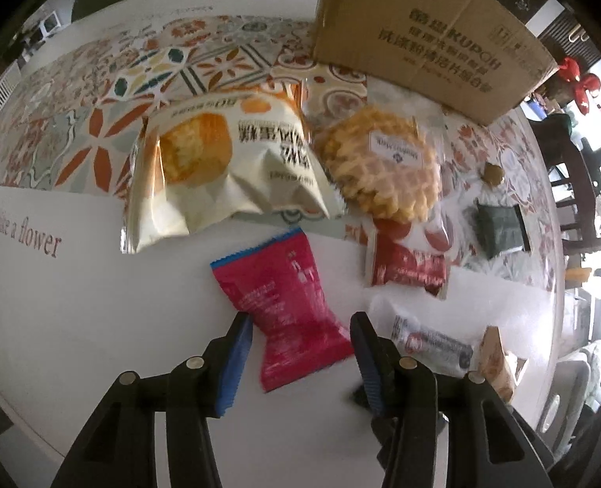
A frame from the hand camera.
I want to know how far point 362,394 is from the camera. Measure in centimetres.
13 centimetres
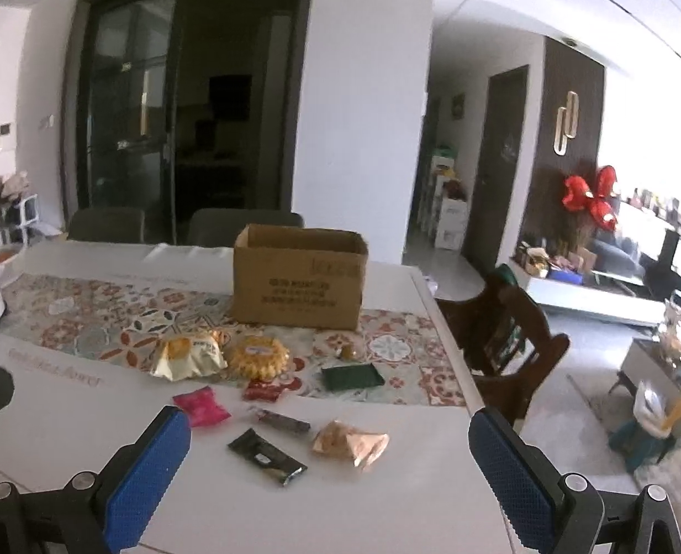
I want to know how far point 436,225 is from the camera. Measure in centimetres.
382 centimetres
